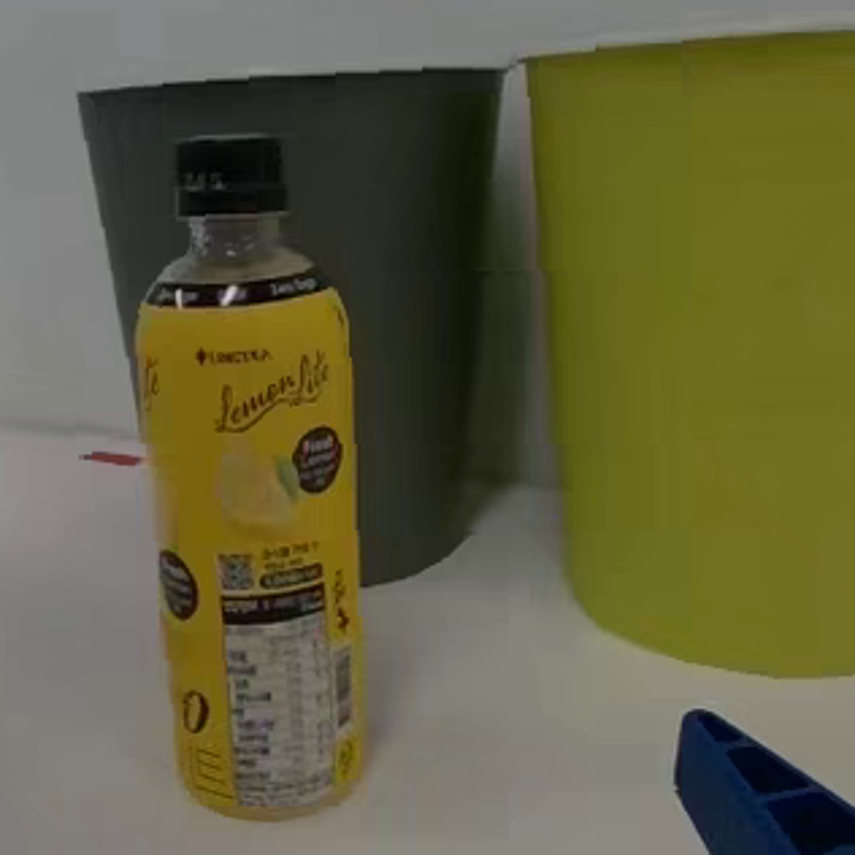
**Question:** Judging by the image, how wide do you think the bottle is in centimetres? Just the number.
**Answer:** 5.8

